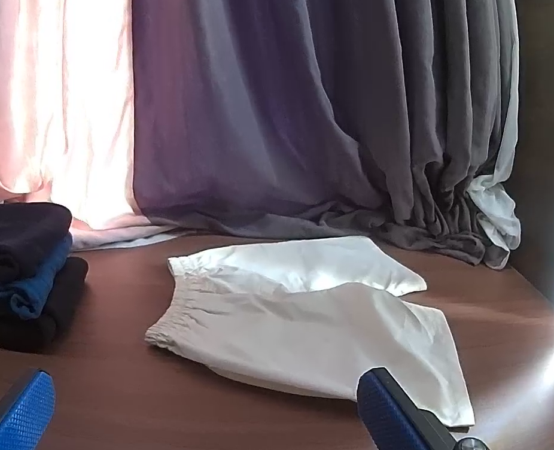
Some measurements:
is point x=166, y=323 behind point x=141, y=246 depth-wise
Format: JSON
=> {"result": false}
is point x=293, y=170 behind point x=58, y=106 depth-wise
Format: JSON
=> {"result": true}
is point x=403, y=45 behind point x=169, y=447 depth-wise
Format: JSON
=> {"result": true}
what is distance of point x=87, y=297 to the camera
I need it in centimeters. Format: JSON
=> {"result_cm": 48.7}
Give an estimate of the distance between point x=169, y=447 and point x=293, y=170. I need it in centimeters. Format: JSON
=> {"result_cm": 53.1}
